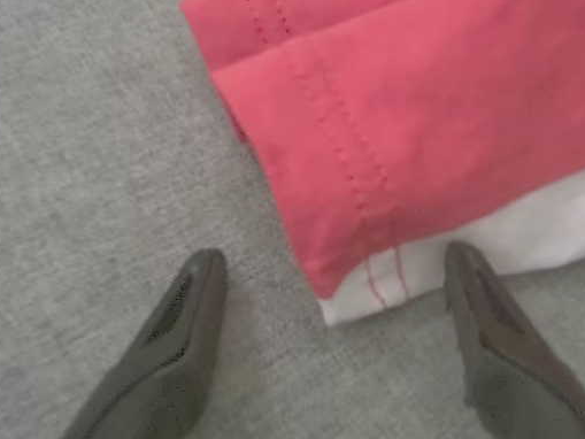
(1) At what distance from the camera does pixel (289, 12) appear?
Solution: approximately 0.111 metres
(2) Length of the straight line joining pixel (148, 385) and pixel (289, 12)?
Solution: approximately 0.075 metres
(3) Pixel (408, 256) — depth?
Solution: approximately 0.103 metres
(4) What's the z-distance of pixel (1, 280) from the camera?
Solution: approximately 0.099 metres
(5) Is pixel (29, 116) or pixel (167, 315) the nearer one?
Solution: pixel (167, 315)
